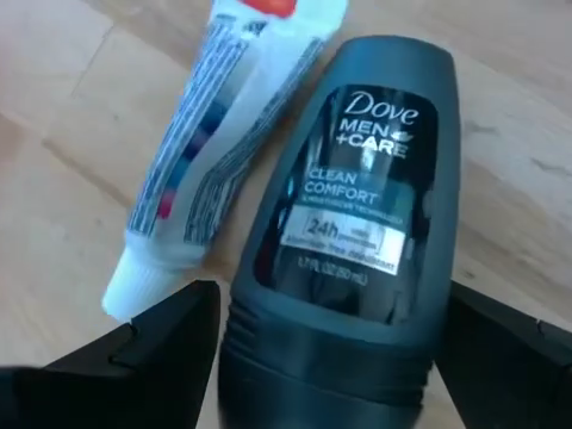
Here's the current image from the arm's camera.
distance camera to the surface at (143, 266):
9.3cm
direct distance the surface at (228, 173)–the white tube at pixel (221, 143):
0.9cm
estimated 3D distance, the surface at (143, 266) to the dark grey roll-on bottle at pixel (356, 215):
5.3cm
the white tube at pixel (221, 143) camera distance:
9.5cm
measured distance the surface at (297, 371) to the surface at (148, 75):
9.8cm
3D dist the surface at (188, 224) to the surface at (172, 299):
1.9cm
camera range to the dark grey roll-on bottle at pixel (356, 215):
7.6cm
